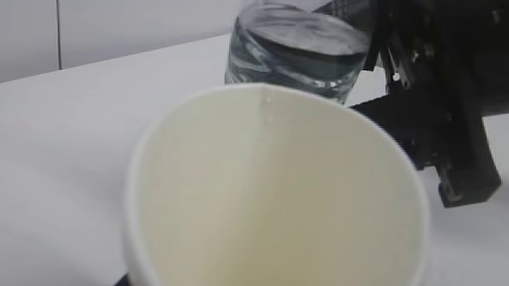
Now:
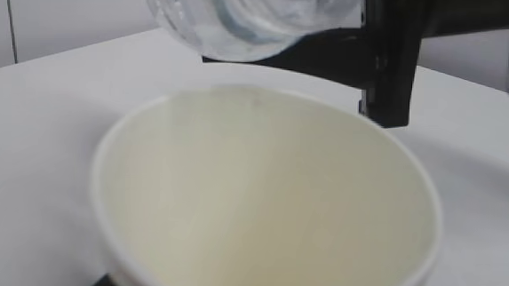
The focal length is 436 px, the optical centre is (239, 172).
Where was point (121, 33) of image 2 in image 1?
[155, 45]
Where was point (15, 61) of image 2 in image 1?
[59, 67]
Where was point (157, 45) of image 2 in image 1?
[189, 58]
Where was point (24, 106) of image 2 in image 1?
[70, 108]
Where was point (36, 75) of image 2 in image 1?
[80, 80]
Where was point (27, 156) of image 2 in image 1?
[76, 154]
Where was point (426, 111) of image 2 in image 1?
hidden
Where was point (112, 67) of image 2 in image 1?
[148, 77]
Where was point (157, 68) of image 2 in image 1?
[190, 79]
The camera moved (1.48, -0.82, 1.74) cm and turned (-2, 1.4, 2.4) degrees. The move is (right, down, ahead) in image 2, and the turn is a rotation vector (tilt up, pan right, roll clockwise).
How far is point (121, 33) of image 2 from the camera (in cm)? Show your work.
Match in image 1: (155, 45)
Lens distortion: small
With the camera's turn undone = (155, 45) rotated by (2, -1.4, -2.4) degrees = (137, 32)
Parallax in x = 137 - 121 = 16 px
Pixels from centre = 137 - 239 = -102 px
Depth = (focal length × move right - pixels from centre × move ahead) / parallax = (436 × 1.48 - (-102) × 1.74) / 16 = (645.28 - (-177.48)) / 16 = 822.76 / 16 = 51.4 cm
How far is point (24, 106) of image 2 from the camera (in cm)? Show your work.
Match in image 1: (70, 108)
Lens distortion: small
With the camera's turn undone = (70, 108) rotated by (2, -1.4, -2.4) degrees = (54, 99)
Parallax in x = 54 - 24 = 30 px
Pixels from centre = 54 - 239 = -185 px
Depth = (focal length × move right - pixels from centre × move ahead) / parallax = (436 × 1.48 - (-185) × 1.74) / 30 = (645.28 - (-321.9)) / 30 = 967.18 / 30 = 32.2 cm
